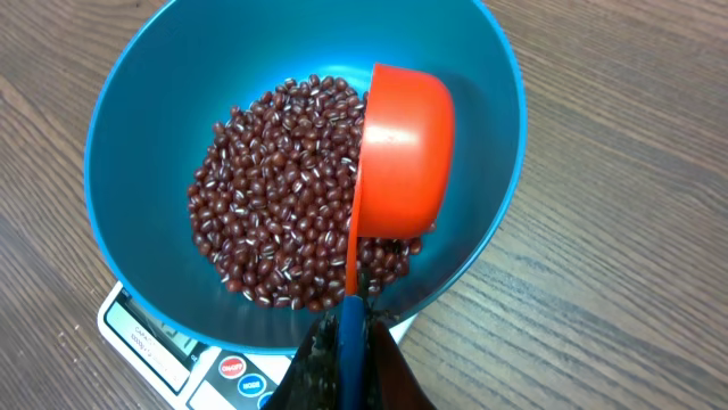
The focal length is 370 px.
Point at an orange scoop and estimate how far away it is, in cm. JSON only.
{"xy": [405, 154], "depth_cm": 11.1}
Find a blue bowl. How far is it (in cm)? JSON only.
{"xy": [216, 49], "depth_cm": 18.3}
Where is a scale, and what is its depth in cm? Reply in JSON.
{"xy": [206, 377], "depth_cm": 19.6}
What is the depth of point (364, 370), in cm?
7.3
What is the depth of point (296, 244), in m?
0.166
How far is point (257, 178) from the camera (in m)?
0.180
